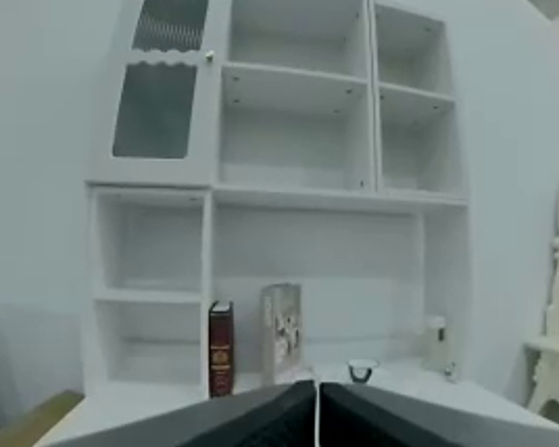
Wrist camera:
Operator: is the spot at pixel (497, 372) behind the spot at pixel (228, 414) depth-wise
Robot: Yep
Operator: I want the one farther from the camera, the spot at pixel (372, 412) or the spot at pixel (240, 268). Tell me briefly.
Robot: The spot at pixel (240, 268) is deeper.
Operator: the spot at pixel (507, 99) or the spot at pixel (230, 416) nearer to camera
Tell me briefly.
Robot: The closer one is the spot at pixel (230, 416).
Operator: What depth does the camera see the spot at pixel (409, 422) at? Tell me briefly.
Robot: That's 7.3 cm.
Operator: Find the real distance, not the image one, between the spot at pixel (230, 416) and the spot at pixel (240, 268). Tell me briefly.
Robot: It's about 89.3 cm.
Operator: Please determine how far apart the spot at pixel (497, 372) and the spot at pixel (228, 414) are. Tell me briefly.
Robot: The distance is about 141.6 cm.
